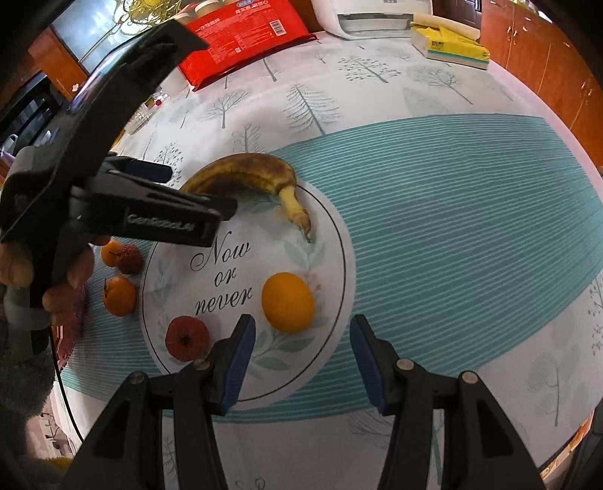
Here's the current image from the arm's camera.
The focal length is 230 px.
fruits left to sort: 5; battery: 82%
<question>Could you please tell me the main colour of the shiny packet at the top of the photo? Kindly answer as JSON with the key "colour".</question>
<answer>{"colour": "red"}</answer>
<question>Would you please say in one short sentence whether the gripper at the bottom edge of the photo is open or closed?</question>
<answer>The gripper is open.</answer>
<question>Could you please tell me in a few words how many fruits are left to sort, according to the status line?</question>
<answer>5 fruits</answer>
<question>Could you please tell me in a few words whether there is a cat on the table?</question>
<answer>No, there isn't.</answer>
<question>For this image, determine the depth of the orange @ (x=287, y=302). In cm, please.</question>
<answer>12.7</answer>
